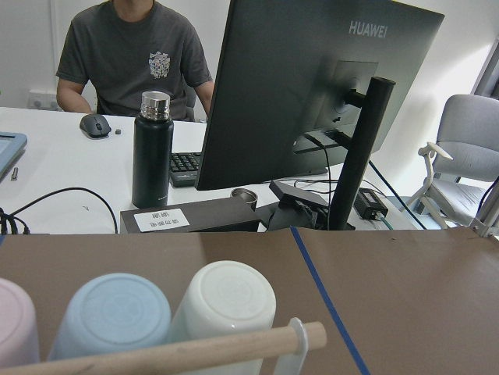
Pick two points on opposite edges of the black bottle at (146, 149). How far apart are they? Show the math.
Actual size ≈ 6.5 cm
Edges: (133, 148), (170, 151)
Size in the image = √((170 - 133)² + (151 - 148)²) = 37 px
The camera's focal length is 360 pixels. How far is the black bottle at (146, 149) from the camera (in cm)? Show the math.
Distance from the camera = focal length · actual size / size in the image = 360 · 6.5 / 37 = 63.2 cm
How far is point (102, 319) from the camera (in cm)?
19.3
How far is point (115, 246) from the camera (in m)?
0.470
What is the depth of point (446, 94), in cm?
206.4
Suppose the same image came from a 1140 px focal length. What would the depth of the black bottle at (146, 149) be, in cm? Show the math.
Distance from the camera = focal length · actual size / size in the image = 1140 · 6.5 / 37 = 200.3 cm
